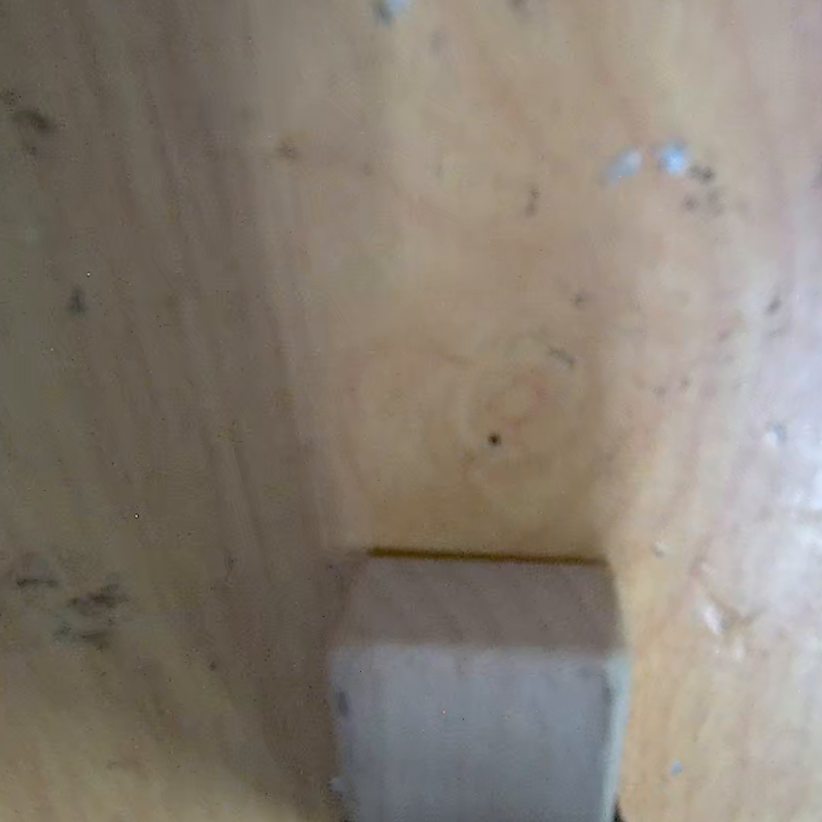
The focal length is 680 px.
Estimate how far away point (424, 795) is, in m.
0.070
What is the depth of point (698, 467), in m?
0.063
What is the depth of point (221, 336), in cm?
6.3
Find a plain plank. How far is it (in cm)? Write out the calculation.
Location: (478, 761)
Endpoints: (346, 818), (613, 818)
Size in pixels = 613 - 346 = 267 px
Actual size ≈ 2.8 cm
Depth = focal length × actual size / size in pixels = 680 × 2.8 / 267 = 7.1 cm
